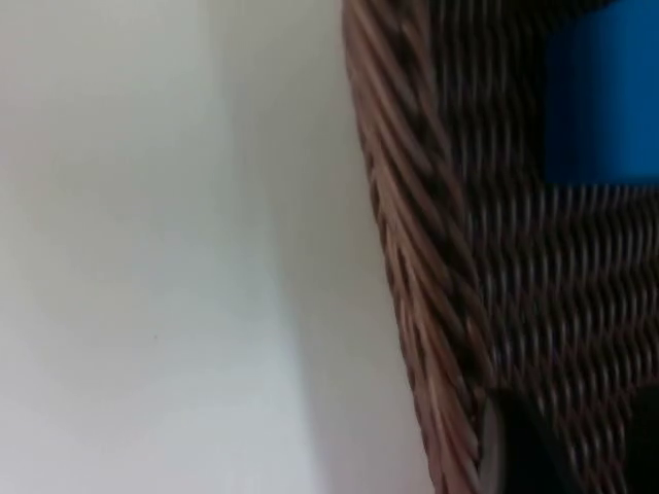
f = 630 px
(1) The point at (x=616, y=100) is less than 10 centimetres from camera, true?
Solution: No
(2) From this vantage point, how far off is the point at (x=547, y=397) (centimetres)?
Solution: 22.4
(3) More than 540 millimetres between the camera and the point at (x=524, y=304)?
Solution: No
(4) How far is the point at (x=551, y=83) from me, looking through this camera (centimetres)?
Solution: 20.1
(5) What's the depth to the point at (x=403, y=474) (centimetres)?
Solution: 21.9
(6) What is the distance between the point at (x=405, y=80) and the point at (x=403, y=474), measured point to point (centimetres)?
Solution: 14.0
